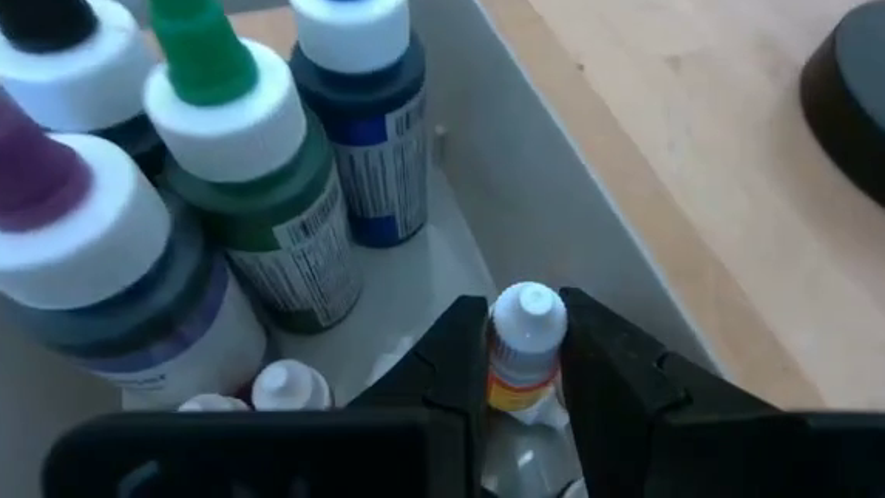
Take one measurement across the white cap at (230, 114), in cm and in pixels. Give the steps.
True span ≈ 2.5 cm
Edge pixels: (161, 135), (297, 94)
Apparent span = √((297 - 161)² + (135 - 94)²) = 142 px
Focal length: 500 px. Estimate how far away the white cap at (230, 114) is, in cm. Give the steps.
Depth = focal length × true span / apparent span = 500 × 2.5 / 142 = 8.8 cm
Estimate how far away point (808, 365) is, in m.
0.175
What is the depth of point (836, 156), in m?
0.225
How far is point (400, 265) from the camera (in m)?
0.182
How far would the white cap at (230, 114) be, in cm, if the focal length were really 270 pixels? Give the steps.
Depth = focal length × true span / apparent span = 270 × 2.5 / 142 = 4.8 cm
